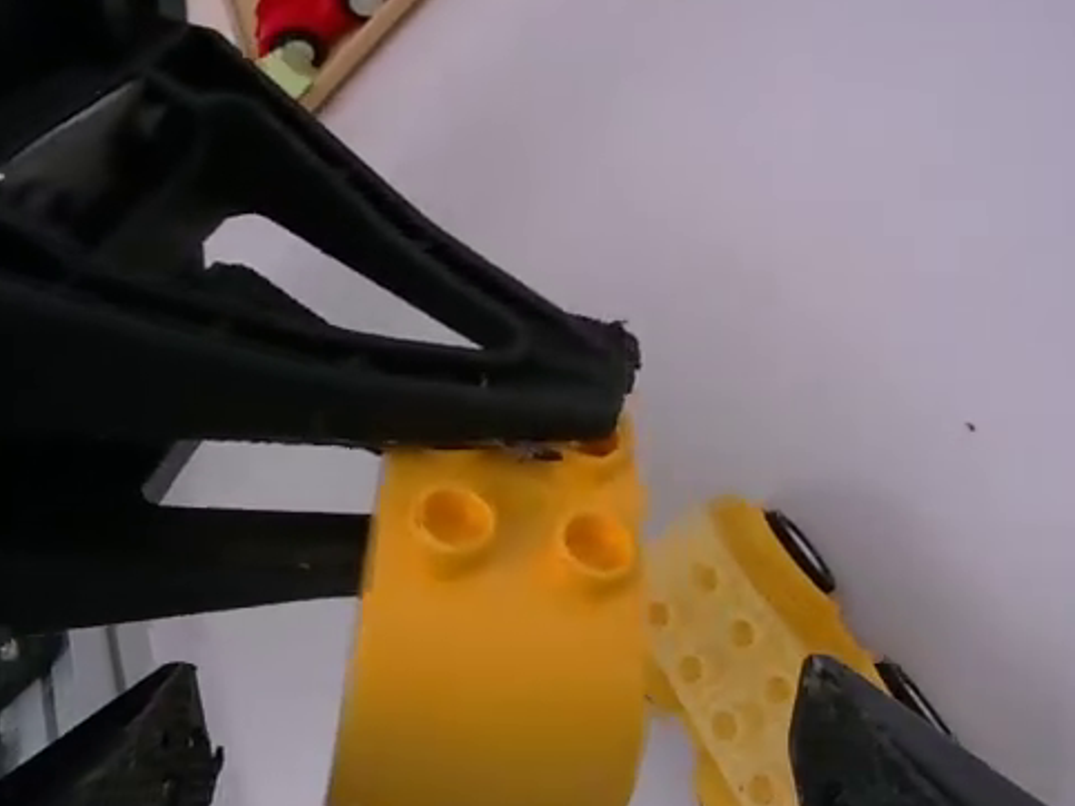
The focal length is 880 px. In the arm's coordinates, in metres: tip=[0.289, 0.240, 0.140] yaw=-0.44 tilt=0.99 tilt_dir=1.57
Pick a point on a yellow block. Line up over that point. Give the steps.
Yellow block: pixel (492, 700)
Spot straight below the gripper: (500, 709)
Error right in the image: about 0.002 m
Error up in the image: about 0.001 m
Image right, in the arm's axes = (cos(yaw), sin(yaw)) = (cos(-0.44), sin(-0.44)) = (0.905, -0.426)
Image up, in the arm's axes = (-sin(yaw), cos(yaw)) = (0.426, 0.905)
Move = error right * image right + error up * image up = 0.002 * (0.905, -0.426) + 0.001 * (0.426, 0.905) = (0.002, 0.000) m
New position = tip + move = (0.289, 0.240) + (0.002, 0.000) = (0.291, 0.240) m
Length of the move = sqrt(0.002^2 + 0.000^2) = 0.002 m
Lined up before moving (within 0.02 m)? 0.002 < 0.02, so yes
